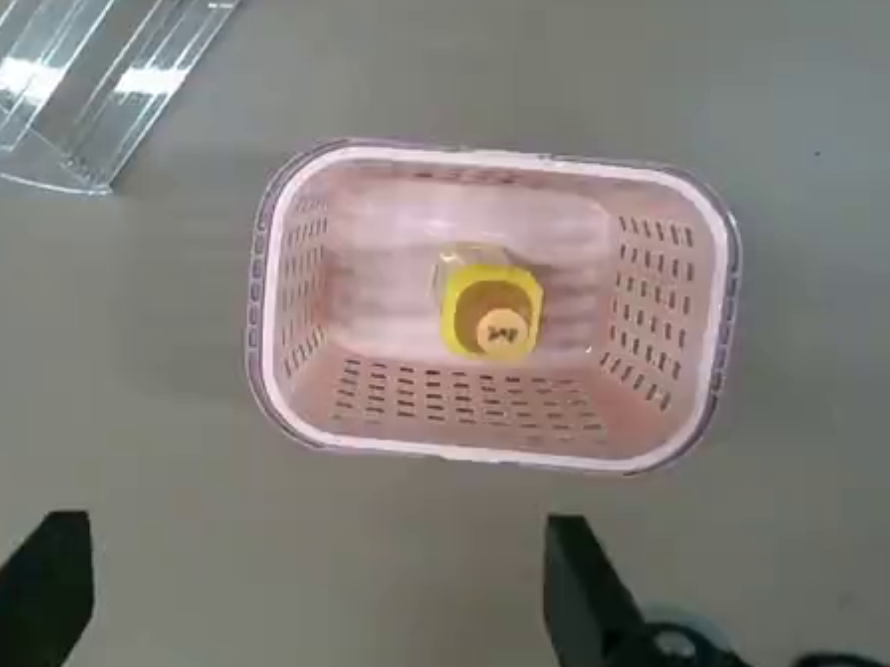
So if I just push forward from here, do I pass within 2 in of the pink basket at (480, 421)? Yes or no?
No.
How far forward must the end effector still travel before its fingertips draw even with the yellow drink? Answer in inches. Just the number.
11.0
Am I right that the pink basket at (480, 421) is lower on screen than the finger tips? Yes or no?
No.
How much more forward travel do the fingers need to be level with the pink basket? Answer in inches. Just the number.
15.3
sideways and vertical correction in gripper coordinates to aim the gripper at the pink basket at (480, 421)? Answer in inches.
3.4 right; 4.0 down
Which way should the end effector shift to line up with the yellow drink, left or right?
right
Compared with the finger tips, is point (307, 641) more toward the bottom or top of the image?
Bottom.
